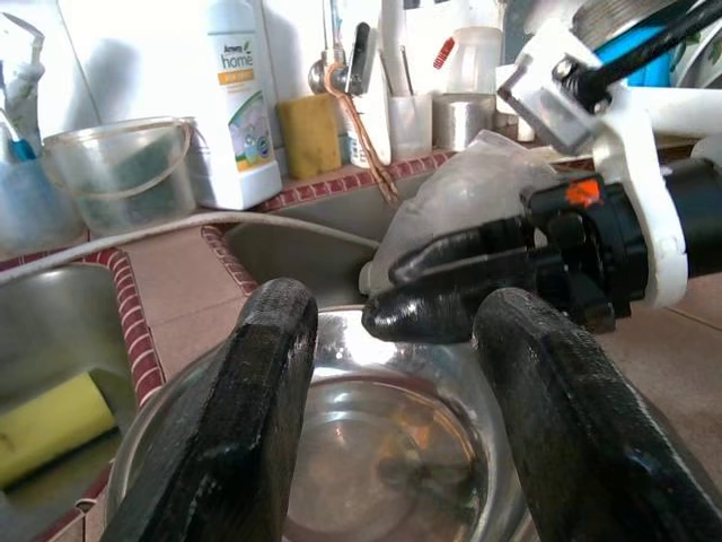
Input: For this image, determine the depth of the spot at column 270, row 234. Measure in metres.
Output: About 0.486 metres.
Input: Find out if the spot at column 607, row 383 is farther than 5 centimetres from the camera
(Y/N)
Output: Y.
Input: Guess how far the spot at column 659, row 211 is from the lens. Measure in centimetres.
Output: About 16.0 centimetres.
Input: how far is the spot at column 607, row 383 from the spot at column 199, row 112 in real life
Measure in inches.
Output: About 17.5 inches.
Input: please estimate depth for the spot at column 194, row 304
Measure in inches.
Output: About 11.9 inches.
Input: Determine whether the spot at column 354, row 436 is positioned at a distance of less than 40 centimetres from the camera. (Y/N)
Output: Y.
